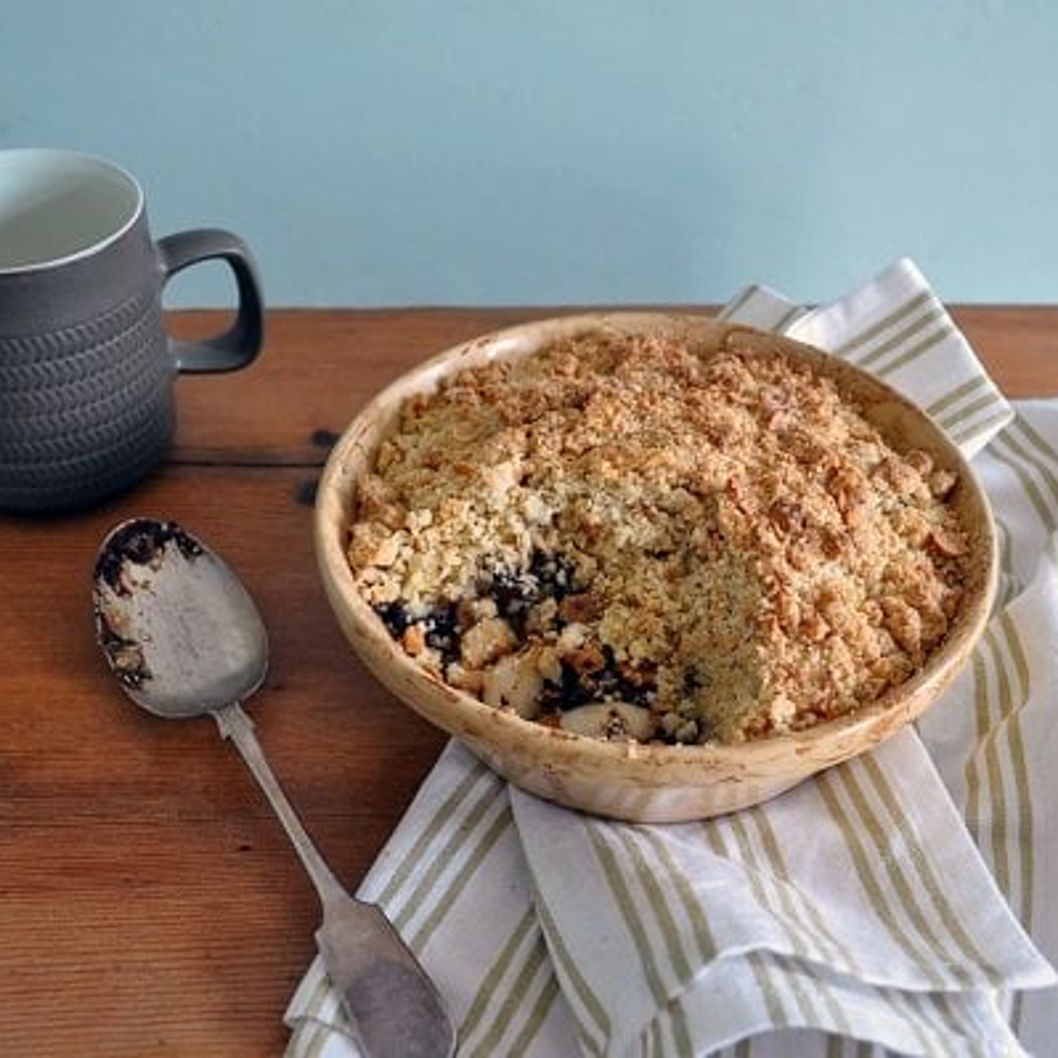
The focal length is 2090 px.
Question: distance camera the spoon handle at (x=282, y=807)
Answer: 646 millimetres

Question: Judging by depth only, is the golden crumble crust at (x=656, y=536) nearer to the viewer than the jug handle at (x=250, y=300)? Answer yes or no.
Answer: yes

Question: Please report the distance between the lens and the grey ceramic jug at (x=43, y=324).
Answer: 696 millimetres

